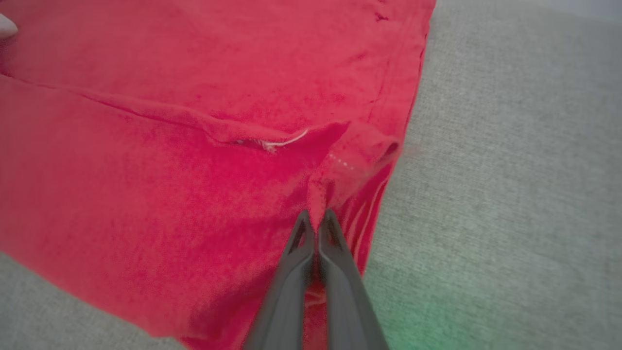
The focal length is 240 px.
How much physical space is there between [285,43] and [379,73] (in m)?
0.059

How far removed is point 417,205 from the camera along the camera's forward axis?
0.109m

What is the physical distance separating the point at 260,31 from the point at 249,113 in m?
0.062

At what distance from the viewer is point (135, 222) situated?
10.7 centimetres

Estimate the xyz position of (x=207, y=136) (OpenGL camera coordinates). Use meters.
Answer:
(-0.052, 0.019, -0.121)

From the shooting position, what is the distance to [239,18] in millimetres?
153

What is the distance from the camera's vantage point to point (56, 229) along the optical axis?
0.107 meters

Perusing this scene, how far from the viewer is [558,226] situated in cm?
10.3

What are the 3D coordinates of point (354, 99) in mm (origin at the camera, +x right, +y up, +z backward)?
(23, 39, -124)

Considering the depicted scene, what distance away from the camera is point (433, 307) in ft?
0.307

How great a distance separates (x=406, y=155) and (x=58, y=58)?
23.2 centimetres

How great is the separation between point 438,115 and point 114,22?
0.224m

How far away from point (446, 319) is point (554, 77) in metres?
0.160

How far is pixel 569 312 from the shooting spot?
3.54 inches

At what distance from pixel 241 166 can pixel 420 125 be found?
0.308 feet

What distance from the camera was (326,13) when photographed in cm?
15.4

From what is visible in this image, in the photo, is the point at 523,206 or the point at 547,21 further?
the point at 547,21

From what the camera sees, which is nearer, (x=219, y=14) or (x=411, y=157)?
(x=411, y=157)

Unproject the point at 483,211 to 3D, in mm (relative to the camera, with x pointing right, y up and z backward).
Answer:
(79, -17, -107)

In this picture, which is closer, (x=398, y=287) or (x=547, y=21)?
(x=398, y=287)

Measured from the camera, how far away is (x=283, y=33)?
14.6 cm
